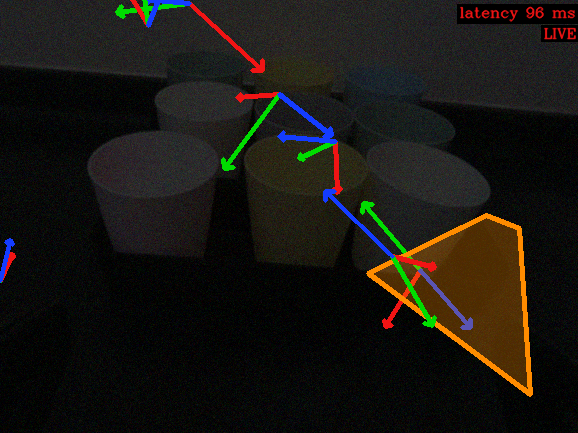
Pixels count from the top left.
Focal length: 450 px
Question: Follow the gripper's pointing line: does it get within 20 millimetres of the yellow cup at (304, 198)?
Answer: Nope

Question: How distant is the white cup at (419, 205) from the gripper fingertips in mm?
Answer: Approx. 182 millimetres

